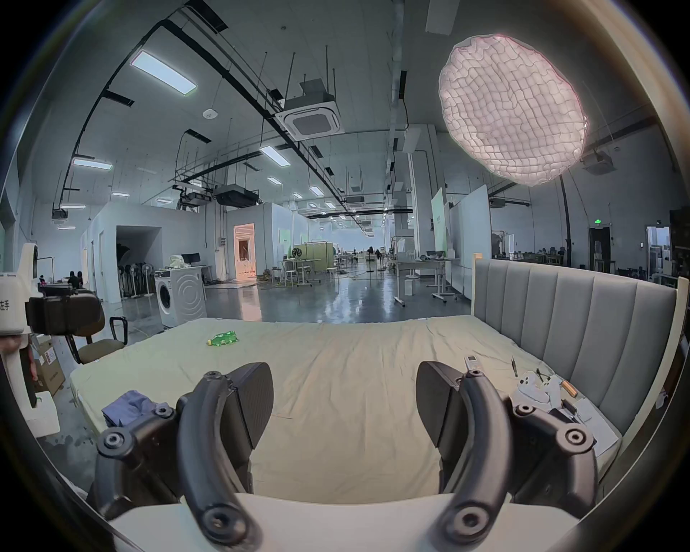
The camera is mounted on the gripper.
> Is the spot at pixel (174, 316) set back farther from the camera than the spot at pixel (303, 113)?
No
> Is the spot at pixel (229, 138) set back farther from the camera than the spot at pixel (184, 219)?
No
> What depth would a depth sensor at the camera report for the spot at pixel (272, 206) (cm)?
About 720 cm
